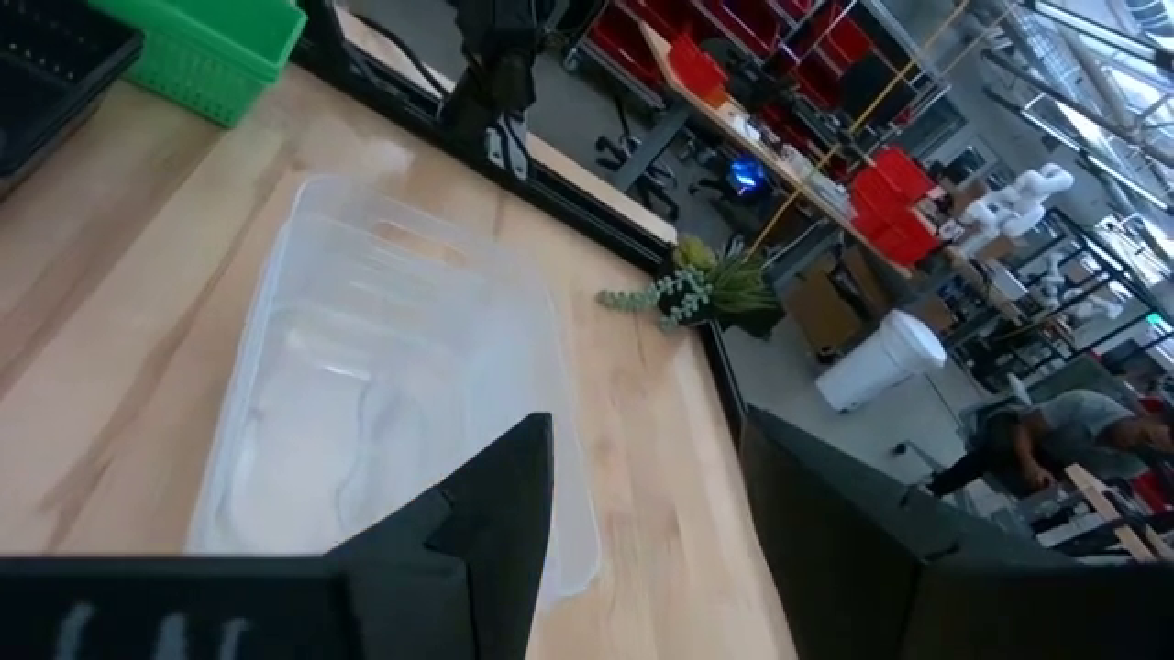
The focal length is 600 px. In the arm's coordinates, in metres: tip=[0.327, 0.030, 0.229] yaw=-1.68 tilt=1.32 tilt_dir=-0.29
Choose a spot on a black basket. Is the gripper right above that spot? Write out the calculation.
Black basket: at (70, 48)
Spot straight below the gripper: below the image
Error right in the image ~ -0.259 m
Error up in the image ~ 0.301 m
Image right, in the arm's axes = (cos(yaw), sin(yaw)) = (cos(-1.68), sin(-1.68)) = (-0.109, -0.994)
Image up, in the arm's axes = (-sin(yaw), cos(yaw)) = (0.994, -0.109)
Move = error right * image right + error up * image up = -0.259 * (-0.109, -0.994) + 0.301 * (0.994, -0.109) = (0.327, 0.225) m
Target = tip + move = (0.327, 0.030) + (0.327, 0.225) = (0.654, 0.255) m
Length of the move = sqrt(0.327**2 + 0.225**2) = 0.397 m
Lined up (within 0.02 m)? 0.397 >= 0.02, so no
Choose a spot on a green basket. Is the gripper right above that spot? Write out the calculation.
Green basket: at (217, 44)
Spot straight below the gripper: below the image
Error right in the image ~ -0.205 m
Error up in the image ~ 0.345 m
Image right, in the arm's axes = (cos(yaw), sin(yaw)) = (cos(-1.68), sin(-1.68)) = (-0.109, -0.994)
Image up, in the arm's axes = (-sin(yaw), cos(yaw)) = (0.994, -0.109)
Move = error right * image right + error up * image up = -0.205 * (-0.109, -0.994) + 0.345 * (0.994, -0.109) = (0.365, 0.166) m
Target = tip + move = (0.327, 0.030) + (0.365, 0.166) = (0.692, 0.196) m
Length of the move = sqrt(0.365**2 + 0.166**2) = 0.401 m
Lined up (within 0.02 m)? 0.401 >= 0.02, so no
